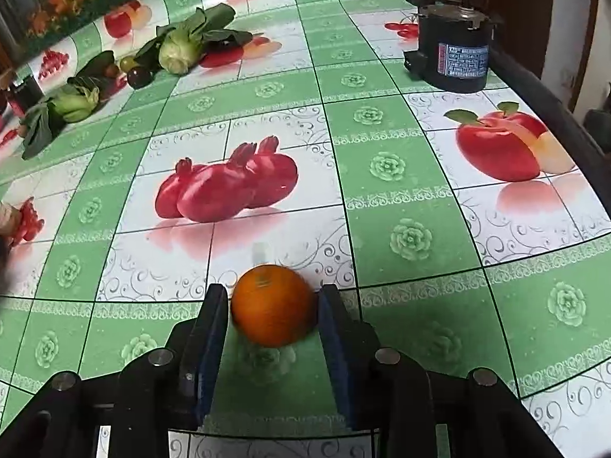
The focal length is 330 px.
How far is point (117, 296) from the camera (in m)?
0.158
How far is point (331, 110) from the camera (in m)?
0.217
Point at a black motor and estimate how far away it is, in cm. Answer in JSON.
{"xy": [455, 51], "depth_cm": 17.9}
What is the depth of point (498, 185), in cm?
14.6
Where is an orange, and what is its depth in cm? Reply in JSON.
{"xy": [273, 304], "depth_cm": 10.7}
